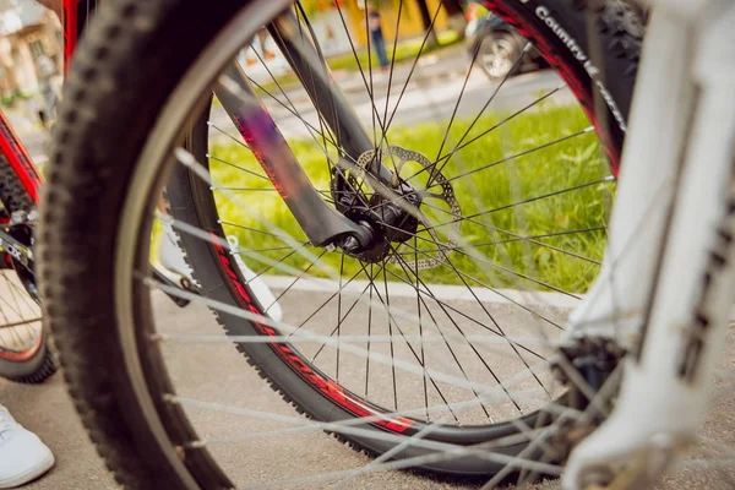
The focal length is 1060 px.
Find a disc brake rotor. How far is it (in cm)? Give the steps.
Position in the image: (423, 218)
Edges: (392, 145), (447, 252)
Size in the image = √((447 - 392)² + (252 - 145)²) = 120 px
Real size ≈ 15.5 cm
Distance from the camera = focal length · real size / size in the image = 1060 · 15.5 / 120 = 136.9 cm
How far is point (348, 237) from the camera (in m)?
1.287
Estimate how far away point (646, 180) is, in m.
0.939
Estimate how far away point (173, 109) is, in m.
0.910
